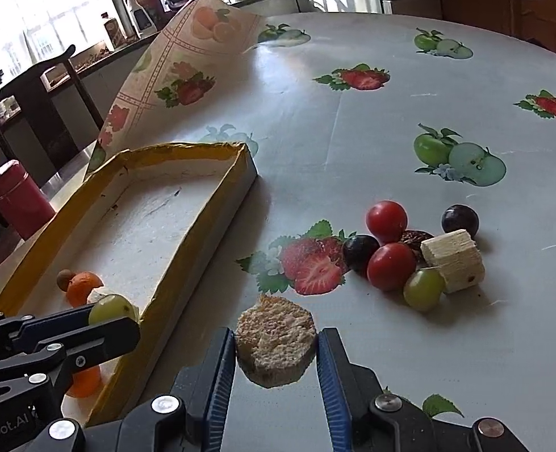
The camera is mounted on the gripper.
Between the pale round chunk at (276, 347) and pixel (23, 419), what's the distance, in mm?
94 mm
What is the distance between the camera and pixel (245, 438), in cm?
16.2 cm
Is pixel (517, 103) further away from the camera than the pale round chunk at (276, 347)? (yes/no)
yes
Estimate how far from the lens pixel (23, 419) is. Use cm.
8.1 cm
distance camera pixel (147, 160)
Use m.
0.389 m
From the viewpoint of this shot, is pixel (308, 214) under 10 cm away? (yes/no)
no
